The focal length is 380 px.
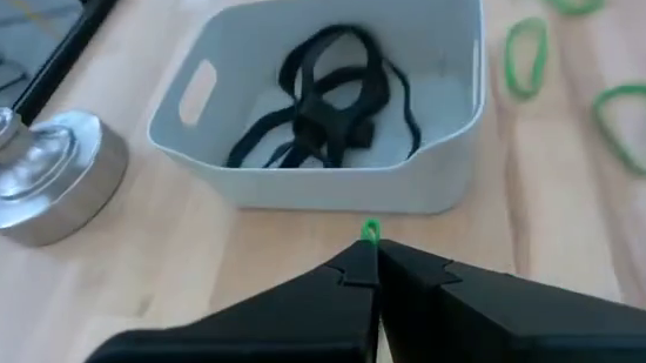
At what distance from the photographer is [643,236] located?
0.651ft

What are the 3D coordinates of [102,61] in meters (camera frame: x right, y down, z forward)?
(-0.276, -0.150, 0.486)

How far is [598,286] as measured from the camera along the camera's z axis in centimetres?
19.2

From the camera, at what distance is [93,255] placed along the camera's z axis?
1.020ft

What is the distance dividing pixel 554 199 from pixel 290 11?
8.65 inches

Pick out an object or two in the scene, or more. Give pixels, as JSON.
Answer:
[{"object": "light-green rubber band", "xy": [369, 228]}]

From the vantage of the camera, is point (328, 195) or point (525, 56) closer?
point (328, 195)

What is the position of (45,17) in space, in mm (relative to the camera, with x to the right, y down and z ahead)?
(-2054, -1217, 2879)

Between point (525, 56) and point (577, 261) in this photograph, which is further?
point (525, 56)

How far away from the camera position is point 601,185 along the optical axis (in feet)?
0.720

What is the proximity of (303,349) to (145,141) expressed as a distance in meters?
0.381

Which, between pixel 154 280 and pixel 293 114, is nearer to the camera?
pixel 154 280

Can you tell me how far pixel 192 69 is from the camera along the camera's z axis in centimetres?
28.3

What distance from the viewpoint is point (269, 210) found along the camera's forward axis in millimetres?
282

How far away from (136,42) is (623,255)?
1.758ft

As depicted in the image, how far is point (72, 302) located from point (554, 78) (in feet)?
1.303

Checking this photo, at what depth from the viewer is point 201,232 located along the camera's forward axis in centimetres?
29.1

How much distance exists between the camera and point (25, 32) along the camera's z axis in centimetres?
282.9
